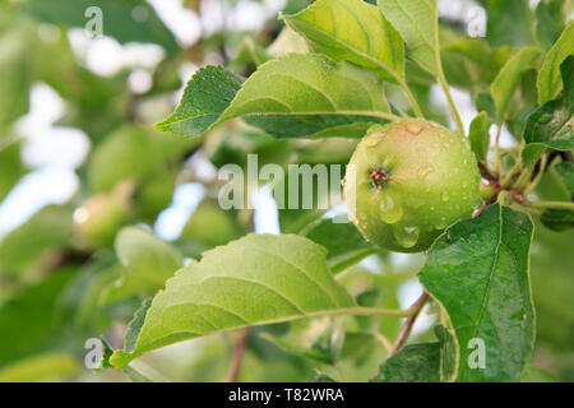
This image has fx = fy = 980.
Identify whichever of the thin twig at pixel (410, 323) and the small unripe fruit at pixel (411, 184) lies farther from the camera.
thin twig
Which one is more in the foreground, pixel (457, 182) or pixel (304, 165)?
pixel (457, 182)
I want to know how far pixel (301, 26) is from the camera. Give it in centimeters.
27.9
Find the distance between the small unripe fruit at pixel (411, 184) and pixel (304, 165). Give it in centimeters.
10.5
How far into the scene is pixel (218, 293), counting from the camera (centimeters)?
27.9
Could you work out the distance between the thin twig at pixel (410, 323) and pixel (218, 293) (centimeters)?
6.7
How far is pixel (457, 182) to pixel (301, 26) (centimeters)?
6.3
